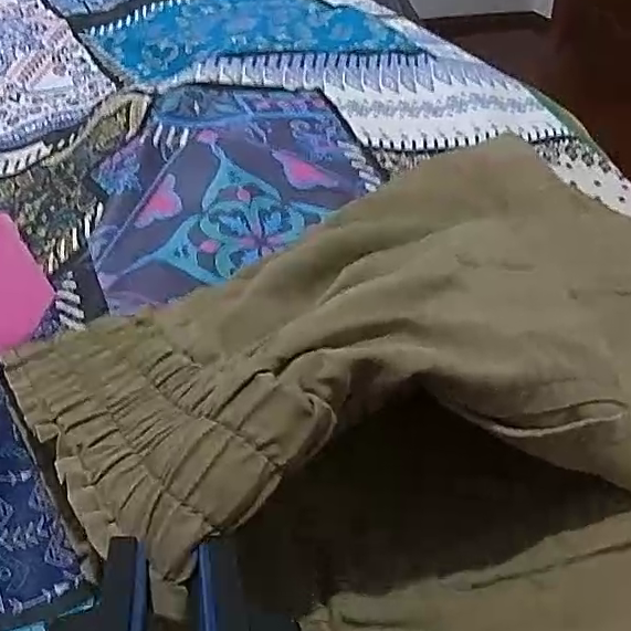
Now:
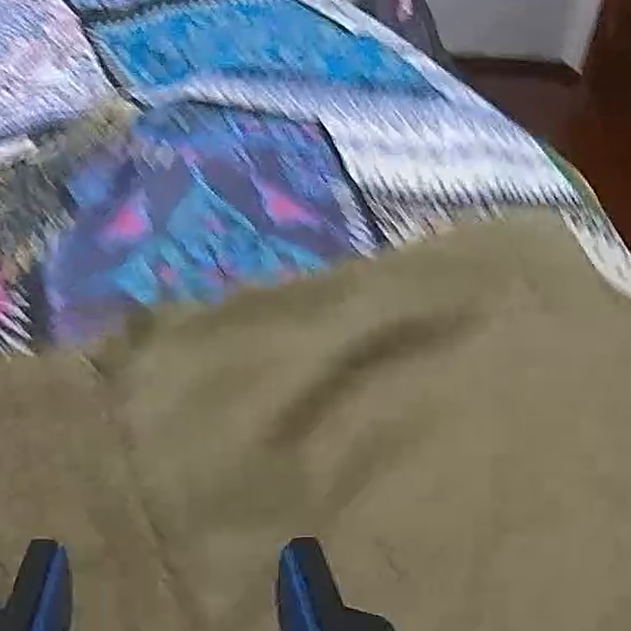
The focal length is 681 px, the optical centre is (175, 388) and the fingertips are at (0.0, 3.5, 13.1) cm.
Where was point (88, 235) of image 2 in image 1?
[125, 220]
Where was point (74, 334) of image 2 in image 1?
[130, 309]
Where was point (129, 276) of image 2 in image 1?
[172, 252]
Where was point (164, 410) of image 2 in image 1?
[235, 358]
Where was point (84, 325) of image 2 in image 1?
[138, 300]
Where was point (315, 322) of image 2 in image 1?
[355, 266]
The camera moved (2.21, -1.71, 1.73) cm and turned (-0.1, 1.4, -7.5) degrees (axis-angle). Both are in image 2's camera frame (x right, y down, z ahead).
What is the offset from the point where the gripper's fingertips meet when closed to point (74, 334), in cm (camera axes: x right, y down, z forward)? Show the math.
Match in image 1: (130, 309)
Lens distortion: small
Without the rotation = (130, 309) rotated by (0.1, -1.4, 7.5) degrees = (124, 301)
Shift in x = 124 - 74 = 50 px
Pixels from centre = 124 - 175 = -51 px
Depth = (focal length · move right - pixels from centre · move ahead) / shift = (681 · 2.21 - (-51) · 1.73) / 50 = (1505.01 - (-88.23)) / 50 = 1593.24 / 50 = 31.9 cm
Right of the camera = (x - centre x) · depth / focal length = (74 - 175) · 31.9 / 681 = -4.7 cm
Down from the camera = (y - centre y) · depth / focal length = (334 - 388) · 31.9 / 681 = -2.5 cm
Offset = (right, down, depth) - fingertips = (-4.7, -2.5, 31.9) - (0.0, 3.5, 13.1) = (-4.7, -6.0, 18.8) cm
Between the fingers? no
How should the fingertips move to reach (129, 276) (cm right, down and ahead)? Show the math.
Match in image 1: (172, 252)
Lens distortion: small
Without the rotation = (172, 252) rotated by (0.1, -1.4, 7.5) degrees = (173, 250)
Shift in x = 173 - 129 = 44 px
Pixels from centre = 173 - 175 = -2 px
Depth = (focal length · move right - pixels from centre · move ahead) / shift = (681 · 2.21 - (-2) · 1.73) / 44 = (1505.01 - (-3.46)) / 44 = 1508.47 / 44 = 34.3 cm
Right of the camera = (x - centre x) · depth / focal length = (129 - 175) · 34.3 / 681 = -2.3 cm
Down from the camera = (y - centre y) · depth / focal length = (276 - 388) · 34.3 / 681 = -5.6 cm
Offset = (right, down, depth) - fingertips = (-2.3, -5.6, 34.3) - (0.0, 3.5, 13.1) = (-2.3, -9.1, 21.2) cm
Between the fingers? no
